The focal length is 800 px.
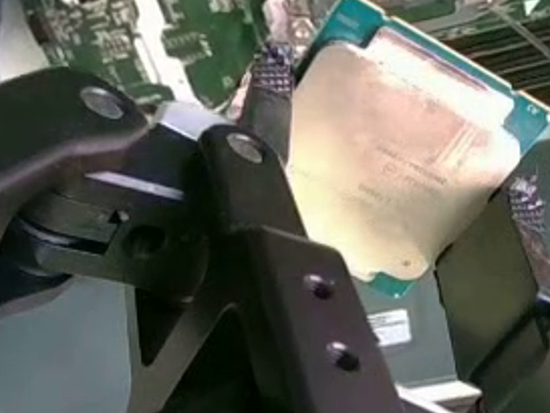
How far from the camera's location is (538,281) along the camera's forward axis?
127 mm

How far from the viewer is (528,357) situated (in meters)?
0.121

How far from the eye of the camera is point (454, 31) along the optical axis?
1.054ft

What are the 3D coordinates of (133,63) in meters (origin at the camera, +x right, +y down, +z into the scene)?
(-0.059, -0.060, 0.341)

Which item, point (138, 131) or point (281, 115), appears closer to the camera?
point (138, 131)

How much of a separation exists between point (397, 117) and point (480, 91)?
1.5 centimetres

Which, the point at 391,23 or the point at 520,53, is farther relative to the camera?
the point at 520,53

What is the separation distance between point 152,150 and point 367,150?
4.5 cm

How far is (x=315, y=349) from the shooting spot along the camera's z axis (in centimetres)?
7.7

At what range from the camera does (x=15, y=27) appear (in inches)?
13.84

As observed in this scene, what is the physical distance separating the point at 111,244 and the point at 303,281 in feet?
0.104

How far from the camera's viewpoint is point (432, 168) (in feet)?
0.465

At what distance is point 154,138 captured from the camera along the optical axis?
0.375 ft

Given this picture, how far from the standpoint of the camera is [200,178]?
0.109 metres

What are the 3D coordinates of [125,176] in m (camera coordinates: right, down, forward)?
(-0.019, -0.004, 0.103)

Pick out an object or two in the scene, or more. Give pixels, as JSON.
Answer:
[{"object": "thin wire lever", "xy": [540, 45]}]

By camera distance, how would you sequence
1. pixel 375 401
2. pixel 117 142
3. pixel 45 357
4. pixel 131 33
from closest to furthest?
1. pixel 375 401
2. pixel 117 142
3. pixel 45 357
4. pixel 131 33

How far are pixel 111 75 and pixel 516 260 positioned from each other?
24.8 cm
